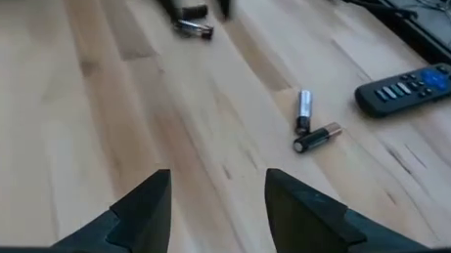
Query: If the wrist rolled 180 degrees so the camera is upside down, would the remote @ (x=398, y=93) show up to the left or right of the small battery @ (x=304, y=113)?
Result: left
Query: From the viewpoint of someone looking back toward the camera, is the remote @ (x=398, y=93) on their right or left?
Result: left
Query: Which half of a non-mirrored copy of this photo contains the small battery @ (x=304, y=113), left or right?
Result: right
